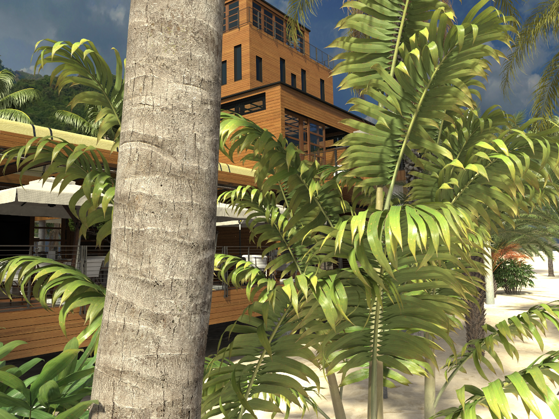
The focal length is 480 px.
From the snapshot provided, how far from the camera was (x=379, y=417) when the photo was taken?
3.21 metres

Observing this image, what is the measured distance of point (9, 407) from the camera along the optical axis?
2.25 meters

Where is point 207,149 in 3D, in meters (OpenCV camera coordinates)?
(-0.28, -0.20, 1.86)

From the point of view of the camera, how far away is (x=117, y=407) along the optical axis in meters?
1.67

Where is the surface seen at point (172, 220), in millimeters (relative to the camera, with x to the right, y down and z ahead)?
(-386, 74, 1743)

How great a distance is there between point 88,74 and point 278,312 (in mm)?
2020

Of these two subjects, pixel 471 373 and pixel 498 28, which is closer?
pixel 498 28

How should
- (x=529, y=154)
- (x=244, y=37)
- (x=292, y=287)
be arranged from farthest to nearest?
(x=244, y=37), (x=529, y=154), (x=292, y=287)

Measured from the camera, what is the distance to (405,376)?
1004 centimetres

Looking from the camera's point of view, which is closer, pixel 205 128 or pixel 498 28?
pixel 205 128

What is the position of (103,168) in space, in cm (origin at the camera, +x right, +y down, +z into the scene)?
(-427, -76, 1175)

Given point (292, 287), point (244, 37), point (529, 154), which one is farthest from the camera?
point (244, 37)

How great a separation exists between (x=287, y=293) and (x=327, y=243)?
1.09 feet

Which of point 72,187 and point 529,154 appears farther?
point 72,187

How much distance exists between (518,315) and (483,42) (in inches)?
110

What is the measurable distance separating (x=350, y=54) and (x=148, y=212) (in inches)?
96.7

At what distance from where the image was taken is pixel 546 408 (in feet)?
26.5

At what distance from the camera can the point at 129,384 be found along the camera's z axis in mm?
1680

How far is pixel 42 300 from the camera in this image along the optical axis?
316 cm

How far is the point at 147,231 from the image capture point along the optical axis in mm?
1729

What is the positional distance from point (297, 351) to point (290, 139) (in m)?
15.4

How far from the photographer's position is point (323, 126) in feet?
66.5

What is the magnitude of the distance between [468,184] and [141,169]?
250 cm
